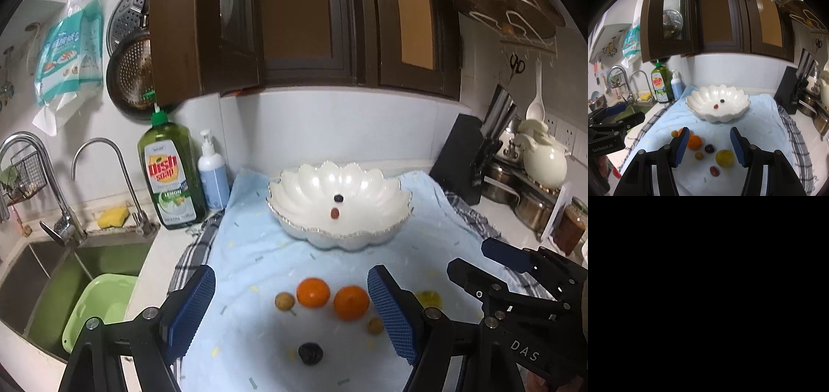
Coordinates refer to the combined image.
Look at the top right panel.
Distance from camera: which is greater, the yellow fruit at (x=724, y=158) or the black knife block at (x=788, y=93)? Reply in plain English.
As for the yellow fruit at (x=724, y=158) and the black knife block at (x=788, y=93), the farther away is the black knife block.

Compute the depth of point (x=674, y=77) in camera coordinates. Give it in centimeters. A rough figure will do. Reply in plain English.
Point (x=674, y=77) lies at roughly 49 centimeters from the camera.

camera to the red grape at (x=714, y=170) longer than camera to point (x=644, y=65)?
no

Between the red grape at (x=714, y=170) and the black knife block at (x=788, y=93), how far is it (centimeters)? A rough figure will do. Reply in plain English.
The red grape at (x=714, y=170) lies at a distance from the black knife block at (x=788, y=93) of about 44 centimeters.

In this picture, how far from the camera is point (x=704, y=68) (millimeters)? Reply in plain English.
Point (x=704, y=68) sits 502 millimeters from the camera.

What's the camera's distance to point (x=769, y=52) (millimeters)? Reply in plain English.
The z-distance from the camera to point (x=769, y=52) is 434 millimeters.

